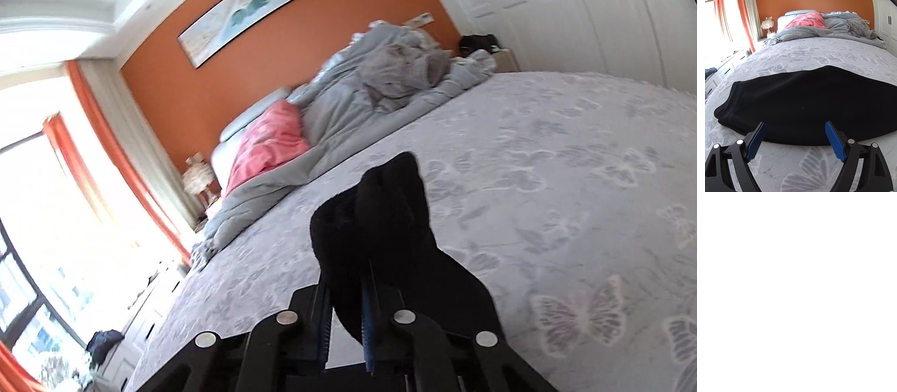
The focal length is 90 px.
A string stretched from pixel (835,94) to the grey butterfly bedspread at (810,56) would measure two hundred ninety-eight millimetres.
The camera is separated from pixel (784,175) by one hundred seven millimetres.
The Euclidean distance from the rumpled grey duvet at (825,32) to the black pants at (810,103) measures one thousand forty-three millimetres.
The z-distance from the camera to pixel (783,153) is one hundred thirty-seven millimetres.
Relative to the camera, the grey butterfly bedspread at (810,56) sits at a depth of four hundred thirty-two millimetres.
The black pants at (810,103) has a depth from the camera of two hundred one millimetres.
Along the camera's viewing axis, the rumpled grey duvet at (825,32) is eight hundred sixty millimetres out.
